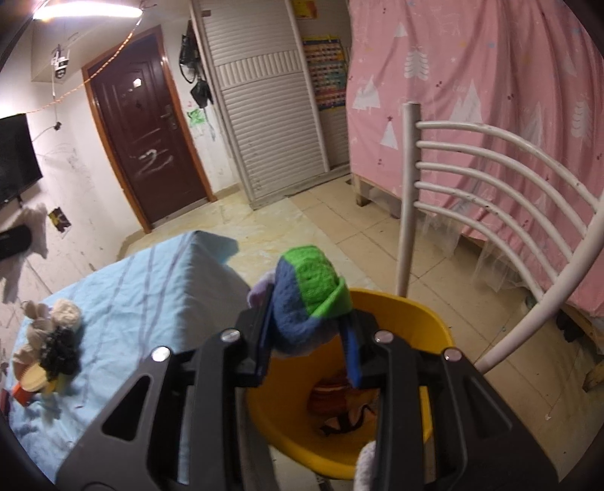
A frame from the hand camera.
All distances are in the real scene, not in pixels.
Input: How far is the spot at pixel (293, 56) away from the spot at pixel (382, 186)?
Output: Taking depth into account, the spot at pixel (293, 56) and the spot at pixel (382, 186) are 1.25 m apart.
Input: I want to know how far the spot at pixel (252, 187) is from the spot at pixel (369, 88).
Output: Measured in 3D, the distance from the spot at pixel (252, 187) to the spot at pixel (369, 88) is 1.19 m.
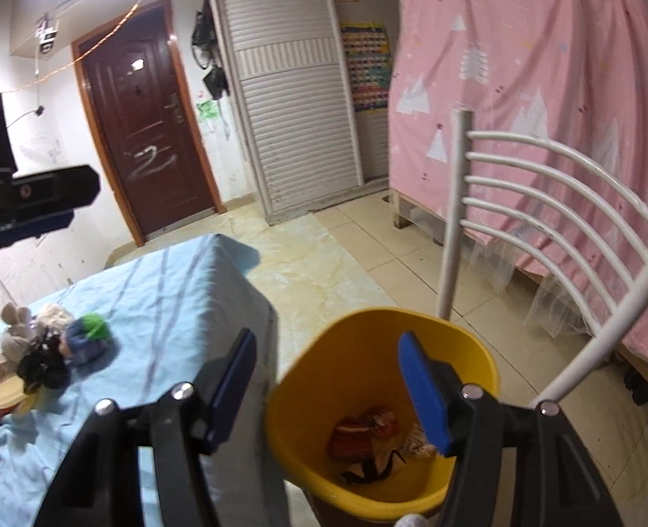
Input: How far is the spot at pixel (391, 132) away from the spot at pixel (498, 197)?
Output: Taking depth into account, the spot at pixel (391, 132) and the spot at pixel (498, 197) are 0.70 m apart.
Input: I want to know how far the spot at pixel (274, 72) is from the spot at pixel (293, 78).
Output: Measured in 3D, the distance from the spot at pixel (274, 72) to the spot at pixel (293, 78) is 0.13 m.
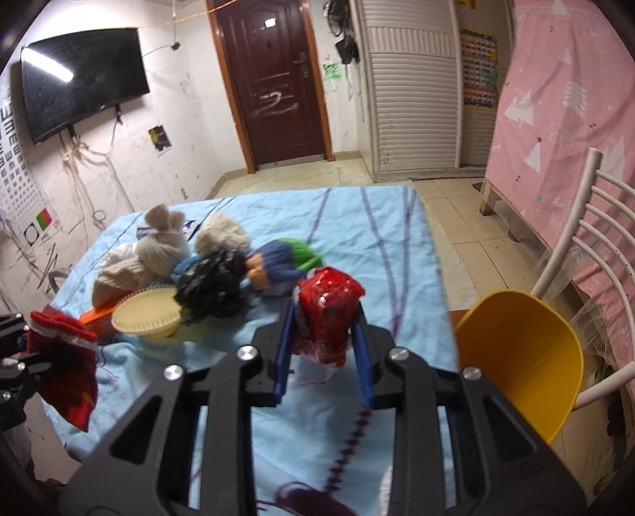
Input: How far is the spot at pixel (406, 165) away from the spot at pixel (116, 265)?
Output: Taking depth into account, the spot at pixel (406, 165) and the spot at pixel (116, 265) are 1.96 m apart.
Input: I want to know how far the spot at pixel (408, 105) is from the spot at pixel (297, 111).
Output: Measured in 3D, the distance from the spot at pixel (408, 105) to the spot at pixel (297, 111) is 1.10 m.
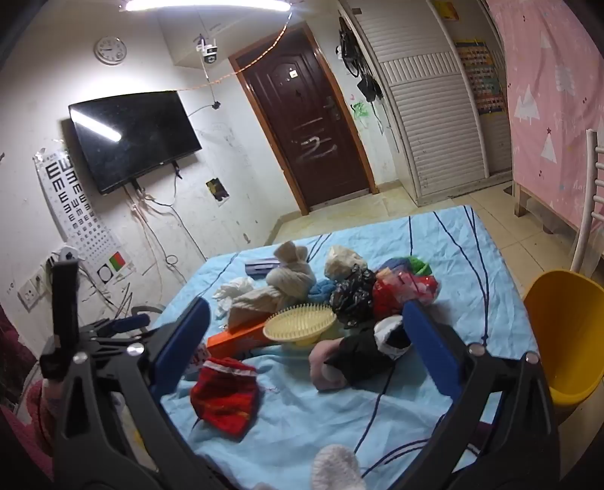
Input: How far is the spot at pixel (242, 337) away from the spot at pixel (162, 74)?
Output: Taking depth into account, the spot at pixel (242, 337) and the spot at pixel (162, 74) are 2.10 m apart.
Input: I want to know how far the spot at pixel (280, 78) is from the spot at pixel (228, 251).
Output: Measured in 3D, the distance from the spot at pixel (280, 78) to the spot at pixel (228, 251) is 1.83 m.
